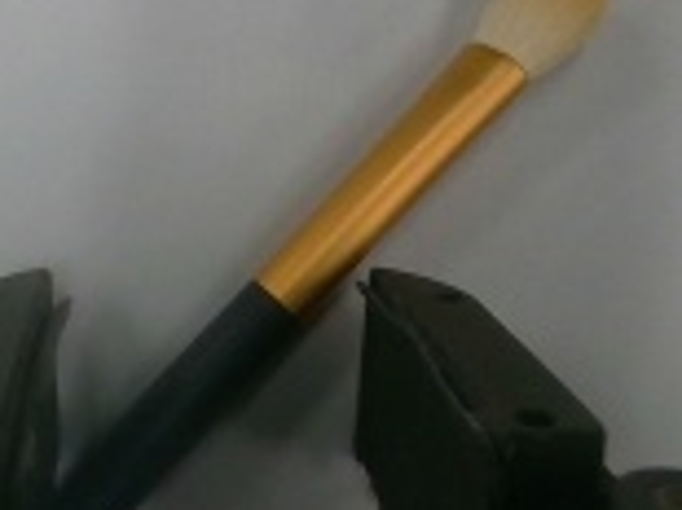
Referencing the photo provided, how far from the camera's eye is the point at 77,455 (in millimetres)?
104

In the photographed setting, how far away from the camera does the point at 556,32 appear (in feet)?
0.361

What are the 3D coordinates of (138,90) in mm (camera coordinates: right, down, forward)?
(-23, -19, 106)

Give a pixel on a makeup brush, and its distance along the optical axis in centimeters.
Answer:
[385,164], 10.6 centimeters

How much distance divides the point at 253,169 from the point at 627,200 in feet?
0.142

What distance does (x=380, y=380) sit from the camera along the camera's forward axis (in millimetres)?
91

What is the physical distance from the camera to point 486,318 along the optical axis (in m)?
0.088

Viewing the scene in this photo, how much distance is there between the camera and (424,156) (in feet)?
0.349

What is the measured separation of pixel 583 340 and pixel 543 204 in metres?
0.016

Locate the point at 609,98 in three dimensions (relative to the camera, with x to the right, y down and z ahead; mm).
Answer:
(29, -18, 119)

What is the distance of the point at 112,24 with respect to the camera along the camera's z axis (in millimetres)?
105

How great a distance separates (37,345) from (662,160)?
76 mm

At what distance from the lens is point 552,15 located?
110mm

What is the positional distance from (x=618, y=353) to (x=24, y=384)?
0.239 ft

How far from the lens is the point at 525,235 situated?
0.117 meters
